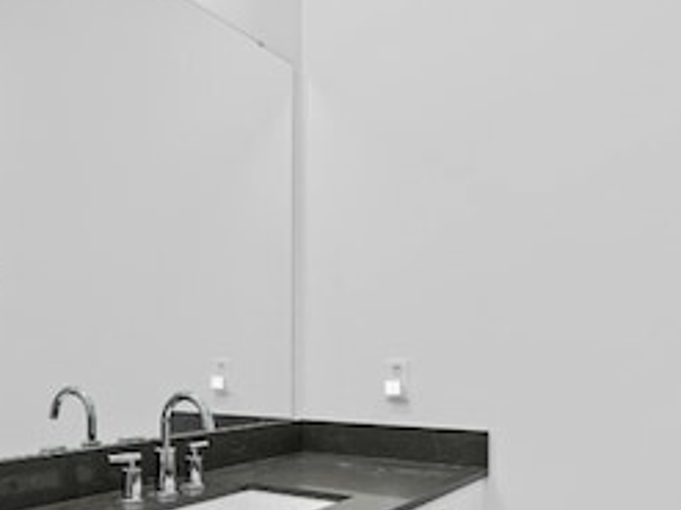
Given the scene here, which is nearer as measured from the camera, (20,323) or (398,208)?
(20,323)

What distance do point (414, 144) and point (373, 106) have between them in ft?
0.60

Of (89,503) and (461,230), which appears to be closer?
(89,503)

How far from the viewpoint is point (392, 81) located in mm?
2404

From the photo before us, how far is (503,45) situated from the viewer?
2257 mm

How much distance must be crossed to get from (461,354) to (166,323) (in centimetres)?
78

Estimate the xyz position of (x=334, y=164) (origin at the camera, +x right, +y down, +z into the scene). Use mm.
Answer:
(-30, -256, 2463)

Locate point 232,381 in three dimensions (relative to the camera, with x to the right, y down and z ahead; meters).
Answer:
(-0.31, 0.36, 2.24)

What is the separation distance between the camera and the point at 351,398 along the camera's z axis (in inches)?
93.7

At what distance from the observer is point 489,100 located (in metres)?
2.26

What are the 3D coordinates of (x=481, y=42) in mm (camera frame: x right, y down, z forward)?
(347, -538, 2288)

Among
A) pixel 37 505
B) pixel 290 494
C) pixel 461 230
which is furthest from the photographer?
pixel 461 230

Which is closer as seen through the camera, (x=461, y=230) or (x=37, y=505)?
(x=37, y=505)

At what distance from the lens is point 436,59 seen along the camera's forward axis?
2.34 metres

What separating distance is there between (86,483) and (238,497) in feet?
1.28

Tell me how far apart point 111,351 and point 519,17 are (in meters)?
1.33

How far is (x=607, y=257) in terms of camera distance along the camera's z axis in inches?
81.4

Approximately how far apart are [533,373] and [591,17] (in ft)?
2.85

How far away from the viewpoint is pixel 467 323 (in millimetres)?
2214

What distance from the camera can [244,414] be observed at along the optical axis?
89.3 inches

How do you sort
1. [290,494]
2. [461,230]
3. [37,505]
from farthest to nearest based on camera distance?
[461,230], [290,494], [37,505]

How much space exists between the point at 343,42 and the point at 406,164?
44 cm

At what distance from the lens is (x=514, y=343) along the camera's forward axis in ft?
7.06
